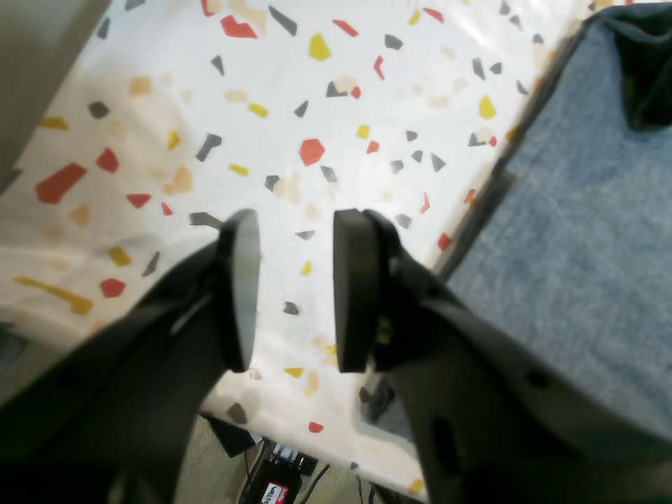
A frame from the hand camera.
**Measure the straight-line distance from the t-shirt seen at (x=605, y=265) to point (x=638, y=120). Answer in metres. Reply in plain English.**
My estimate is 0.092 m.

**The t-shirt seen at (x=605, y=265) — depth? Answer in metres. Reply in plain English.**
0.242 m, roughly.

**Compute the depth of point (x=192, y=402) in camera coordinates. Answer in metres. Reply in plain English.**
It's about 0.085 m away.

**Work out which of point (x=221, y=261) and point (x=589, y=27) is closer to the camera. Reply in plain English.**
Pretty sure it's point (x=221, y=261).

